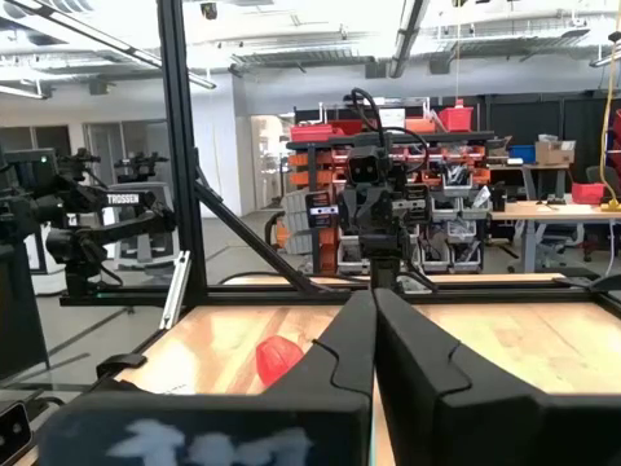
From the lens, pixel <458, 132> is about 2.1 m away.
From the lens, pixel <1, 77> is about 4.8 m away.
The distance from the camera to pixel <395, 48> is 4.5 m.
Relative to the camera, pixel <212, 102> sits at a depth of 4.8 m.
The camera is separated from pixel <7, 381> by 2.1 m.
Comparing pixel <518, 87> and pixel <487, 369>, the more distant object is pixel <518, 87>.
